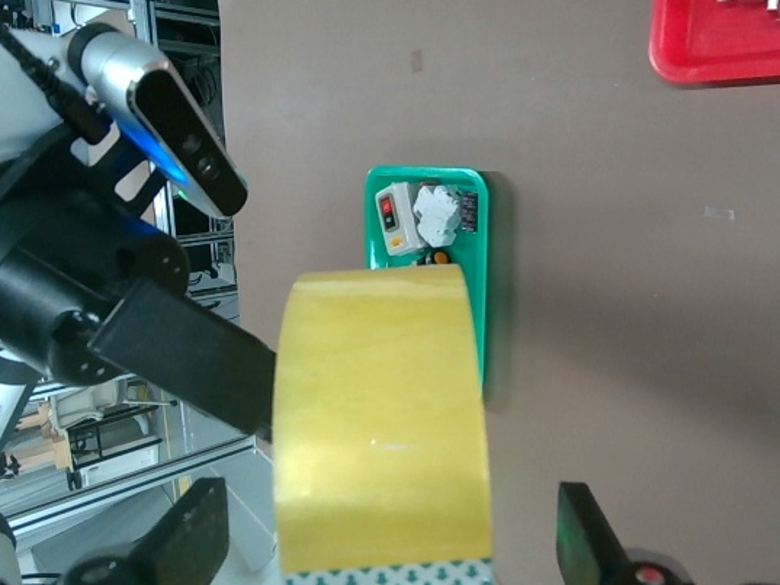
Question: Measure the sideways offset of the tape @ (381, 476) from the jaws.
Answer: left: 0.004 m

